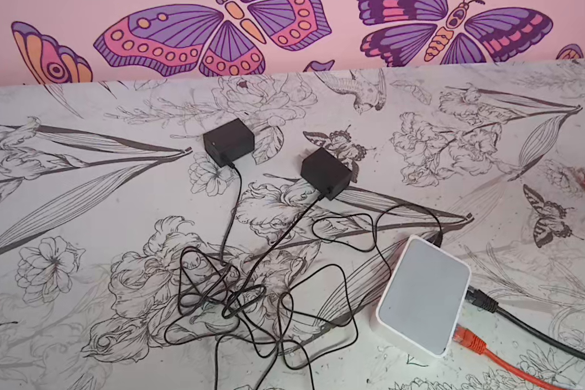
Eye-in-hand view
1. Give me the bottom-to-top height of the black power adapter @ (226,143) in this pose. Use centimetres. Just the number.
2.6
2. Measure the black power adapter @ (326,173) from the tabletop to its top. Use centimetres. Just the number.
2.6
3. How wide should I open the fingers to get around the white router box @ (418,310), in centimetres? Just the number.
7.0
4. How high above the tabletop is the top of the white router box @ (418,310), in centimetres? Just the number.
2.3
